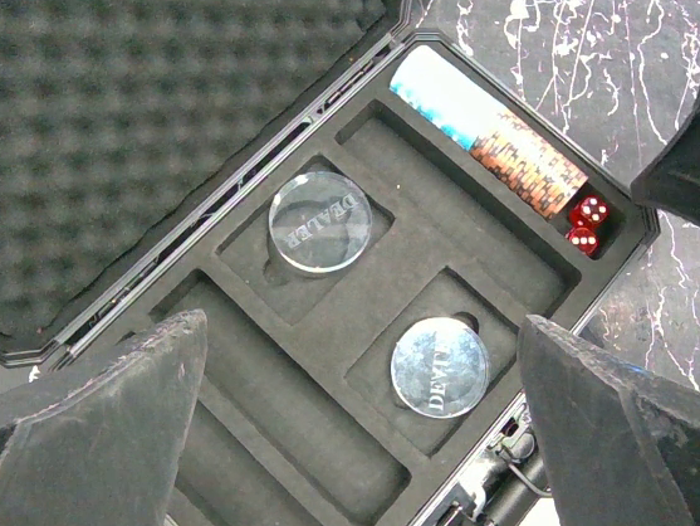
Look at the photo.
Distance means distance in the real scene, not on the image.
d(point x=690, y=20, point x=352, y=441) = 42.8 centimetres.
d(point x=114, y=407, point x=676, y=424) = 9.0 centimetres.
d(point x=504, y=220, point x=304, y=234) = 12.7 centimetres.
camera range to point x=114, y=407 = 9.7 centimetres.
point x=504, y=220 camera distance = 34.3 centimetres.
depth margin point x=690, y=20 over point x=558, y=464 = 31.5 centimetres.
